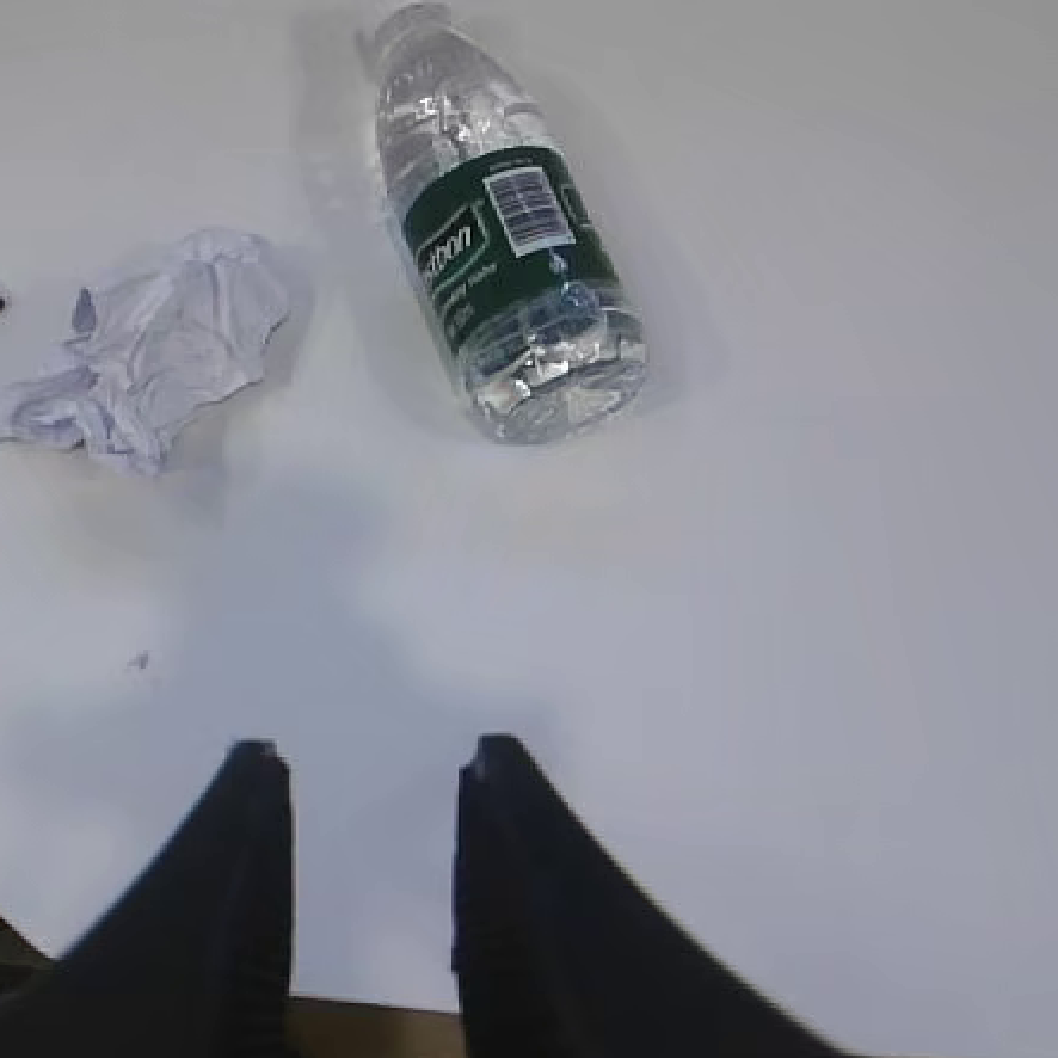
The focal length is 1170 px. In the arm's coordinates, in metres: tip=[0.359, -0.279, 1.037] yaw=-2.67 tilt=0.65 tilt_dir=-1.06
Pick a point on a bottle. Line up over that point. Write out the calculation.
Bottle: pixel (507, 228)
Going straight down, the gripper lands at: (380, 784)
Gap right in the picture ≈ 0.042 m
Gap up in the picture ≈ 0.175 m
Picture right, in the arm's axes = (cos(yaw), sin(yaw)) = (cos(-2.67), sin(-2.67)) = (-0.891, -0.454)
Picture up, in the arm's axes = (-sin(yaw), cos(yaw)) = (0.454, -0.891)
Move = gap right · picture right + gap up · picture up = 0.042 · (-0.891, -0.454) + 0.175 · (0.454, -0.891) = (0.042, -0.175) m
New position = tip + move = (0.359, -0.279) + (0.042, -0.175) = (0.401, -0.454) m
Length of the move = √(0.042² + (-0.175)²) = 0.180 m
Lined up to begin with (within 0.02 m)? 0.180 ≥ 0.02, so no
